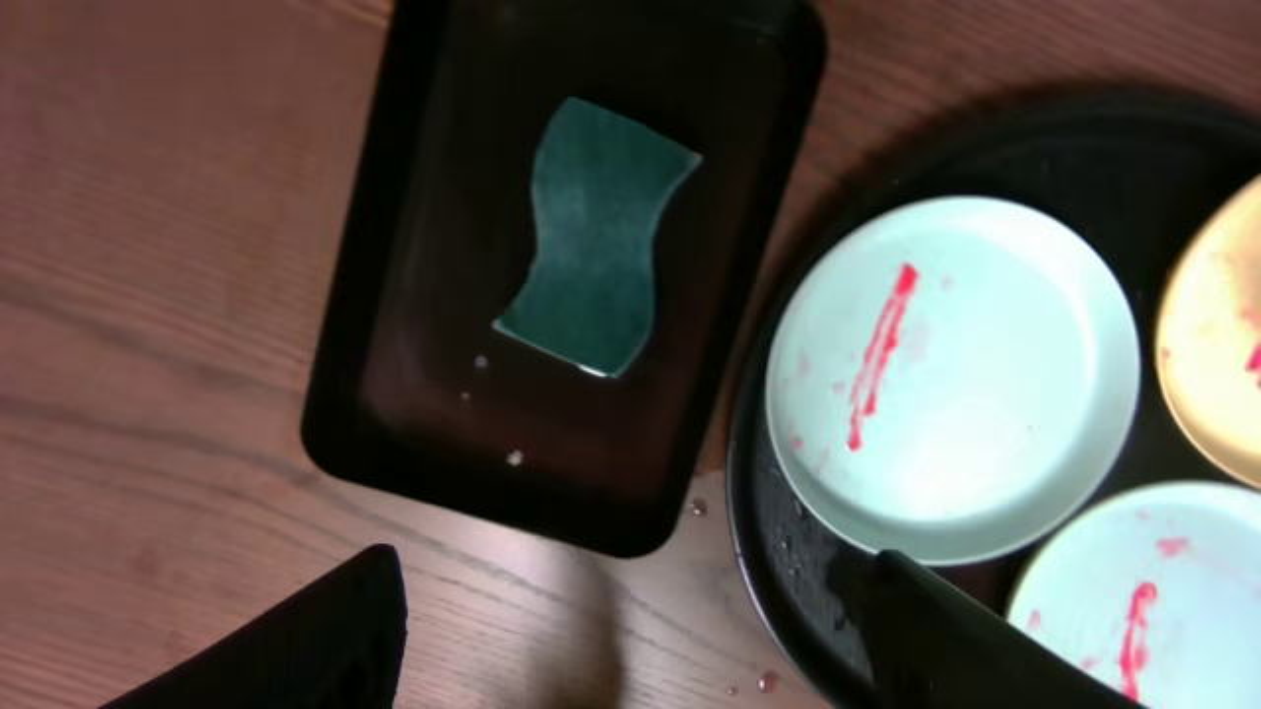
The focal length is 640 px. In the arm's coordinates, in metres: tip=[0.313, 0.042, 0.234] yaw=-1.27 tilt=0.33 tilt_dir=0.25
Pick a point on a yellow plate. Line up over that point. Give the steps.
Yellow plate: at (1210, 308)
Going straight down, the gripper lands at: (625, 367)
Error right in the picture: about 0.292 m
Error up in the picture: about 0.030 m
Picture right, in the arm's axes = (cos(yaw), sin(yaw)) = (cos(-1.27), sin(-1.27)) = (0.296, -0.955)
Picture up, in the arm's axes = (-sin(yaw), cos(yaw)) = (0.955, 0.296)
Move = error right * picture right + error up * picture up = 0.292 * (0.296, -0.955) + 0.030 * (0.955, 0.296) = (0.115, -0.270) m
Target = tip + move = (0.313, 0.042) + (0.115, -0.270) = (0.428, -0.228) m
Length of the move = sqrt(0.115^2 + (-0.270)^2) = 0.293 m
Lined up before the move (within 0.02 m)? 0.293 >= 0.02, so no
